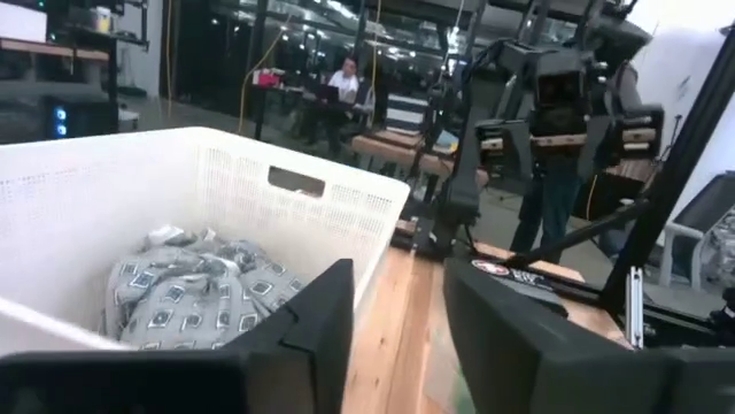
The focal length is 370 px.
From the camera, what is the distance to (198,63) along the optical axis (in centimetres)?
520.2

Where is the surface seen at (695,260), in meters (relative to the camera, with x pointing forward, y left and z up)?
(2.427, -2.149, -0.329)

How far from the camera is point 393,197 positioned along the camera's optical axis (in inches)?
18.24

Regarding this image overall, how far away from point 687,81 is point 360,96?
3652mm

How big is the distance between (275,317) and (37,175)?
0.350m

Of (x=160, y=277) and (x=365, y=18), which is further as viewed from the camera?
(x=365, y=18)

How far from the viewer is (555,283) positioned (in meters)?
0.829

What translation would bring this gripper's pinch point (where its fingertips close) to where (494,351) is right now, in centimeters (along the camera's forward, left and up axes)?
(-3.5, -1.5, -0.9)

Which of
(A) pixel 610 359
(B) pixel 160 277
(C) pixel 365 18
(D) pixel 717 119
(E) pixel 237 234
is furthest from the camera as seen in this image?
(C) pixel 365 18

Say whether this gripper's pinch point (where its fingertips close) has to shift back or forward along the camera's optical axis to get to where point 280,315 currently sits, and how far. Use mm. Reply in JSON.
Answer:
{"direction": "back", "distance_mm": 40}

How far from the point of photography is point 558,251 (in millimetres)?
792

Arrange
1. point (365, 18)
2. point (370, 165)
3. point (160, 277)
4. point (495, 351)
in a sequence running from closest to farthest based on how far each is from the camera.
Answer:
point (495, 351) → point (160, 277) → point (370, 165) → point (365, 18)

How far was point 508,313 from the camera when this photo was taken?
0.232 feet

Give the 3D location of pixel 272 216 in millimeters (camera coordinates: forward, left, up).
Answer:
(518, 135, -8)

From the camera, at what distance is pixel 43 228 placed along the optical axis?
1.039 ft

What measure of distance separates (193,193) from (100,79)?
392.0 centimetres

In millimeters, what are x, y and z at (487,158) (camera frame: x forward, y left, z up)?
(464, -147, 66)

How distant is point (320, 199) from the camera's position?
0.497m

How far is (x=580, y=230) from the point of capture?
30.47 inches

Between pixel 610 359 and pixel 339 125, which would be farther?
pixel 339 125

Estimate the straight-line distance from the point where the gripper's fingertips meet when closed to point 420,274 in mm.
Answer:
668

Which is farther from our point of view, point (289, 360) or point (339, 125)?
point (339, 125)

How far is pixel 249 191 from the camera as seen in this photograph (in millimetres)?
518

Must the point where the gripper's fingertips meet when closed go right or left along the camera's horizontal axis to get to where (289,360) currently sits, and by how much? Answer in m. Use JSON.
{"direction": "left", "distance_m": 0.021}

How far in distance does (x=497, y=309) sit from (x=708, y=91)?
843 millimetres

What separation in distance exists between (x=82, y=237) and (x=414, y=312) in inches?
18.13

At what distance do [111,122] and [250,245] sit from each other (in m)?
3.786
